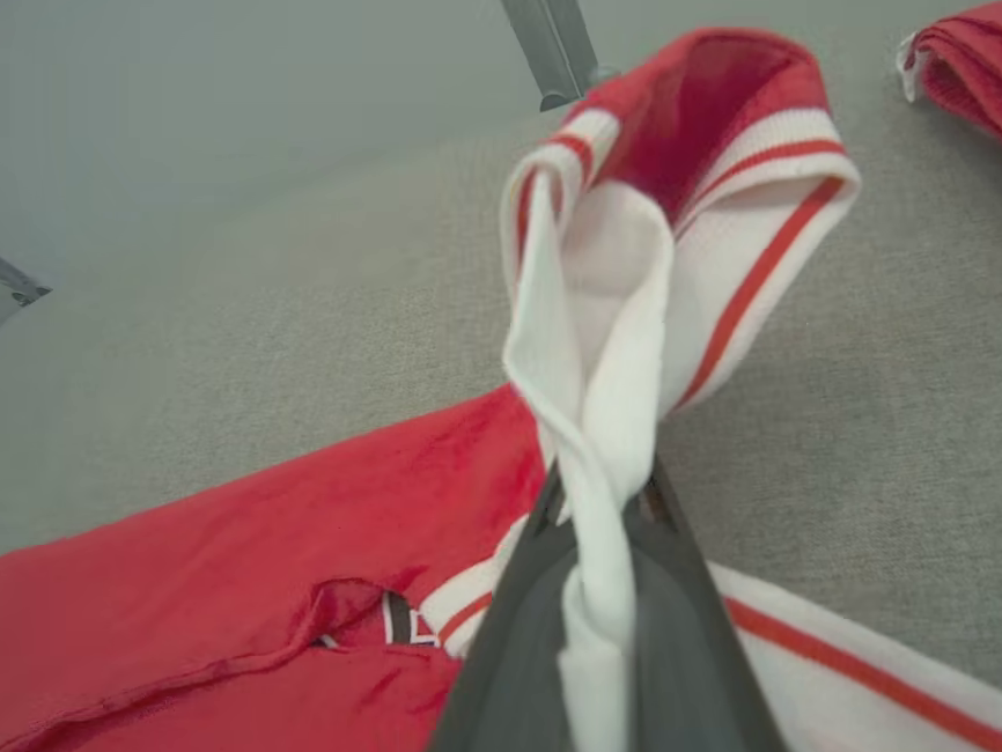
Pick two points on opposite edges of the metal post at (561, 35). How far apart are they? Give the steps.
Physical size ≈ 6.7 cm
Edge pixels: (522, 50), (585, 27)
Size in pixels = sqrt((585 - 522)^2 + (50 - 27)^2) = 67 px
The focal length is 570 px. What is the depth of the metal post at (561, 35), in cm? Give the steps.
Depth = focal length * physical size / size in pixels = 570 * 6.7 / 67 = 57.0 cm
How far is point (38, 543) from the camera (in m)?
0.28
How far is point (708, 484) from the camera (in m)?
0.18
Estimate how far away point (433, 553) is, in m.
0.18
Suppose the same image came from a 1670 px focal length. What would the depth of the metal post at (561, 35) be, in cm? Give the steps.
Depth = focal length * physical size / size in pixels = 1670 * 6.7 / 67 = 167.0 cm
